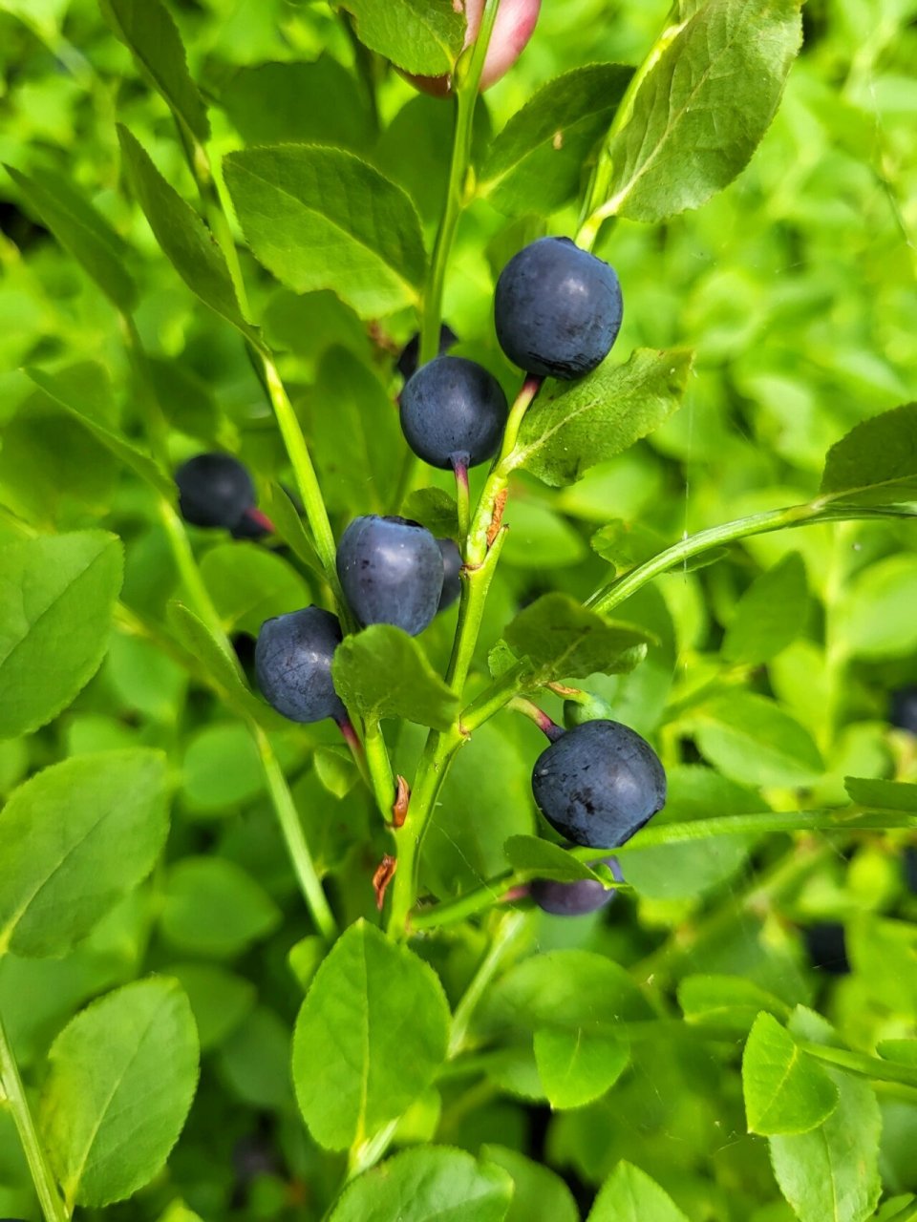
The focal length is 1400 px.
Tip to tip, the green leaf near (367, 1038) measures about 1.8 centimeters.
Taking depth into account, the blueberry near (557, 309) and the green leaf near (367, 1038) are 4.7 centimeters apart.
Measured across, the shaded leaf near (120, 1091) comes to 1.0 centimeters.
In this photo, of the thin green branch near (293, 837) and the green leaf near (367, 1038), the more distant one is the thin green branch.
